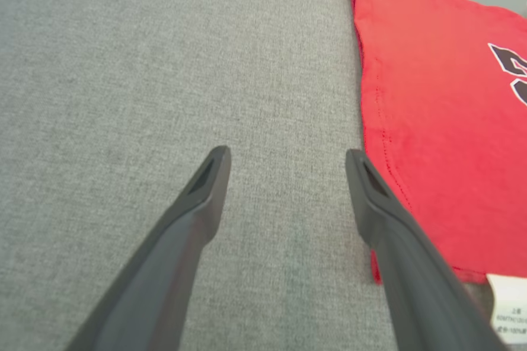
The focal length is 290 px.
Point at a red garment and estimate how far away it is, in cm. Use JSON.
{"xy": [509, 114], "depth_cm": 20.8}
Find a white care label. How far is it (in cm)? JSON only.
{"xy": [514, 290], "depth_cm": 12.9}
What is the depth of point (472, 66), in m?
0.233
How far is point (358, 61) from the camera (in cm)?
20.5
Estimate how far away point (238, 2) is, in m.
0.215
